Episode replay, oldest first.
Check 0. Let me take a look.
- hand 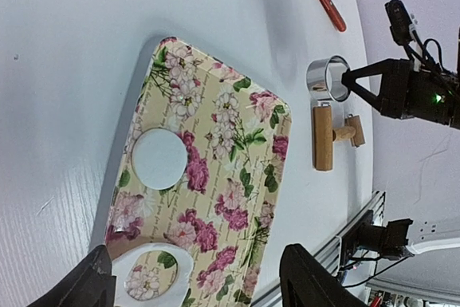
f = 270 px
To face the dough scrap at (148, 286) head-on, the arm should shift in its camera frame down.
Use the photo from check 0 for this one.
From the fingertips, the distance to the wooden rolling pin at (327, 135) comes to 0.371 m.
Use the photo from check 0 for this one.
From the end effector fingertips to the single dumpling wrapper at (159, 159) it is 0.153 m.
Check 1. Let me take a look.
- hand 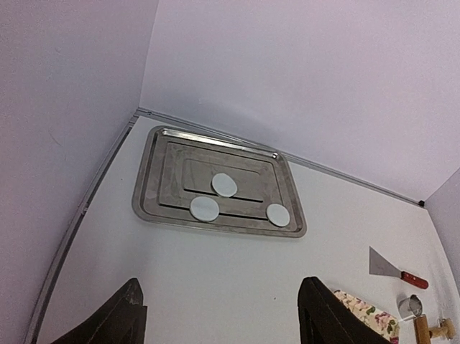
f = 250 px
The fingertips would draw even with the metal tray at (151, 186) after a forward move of 0.324 m.
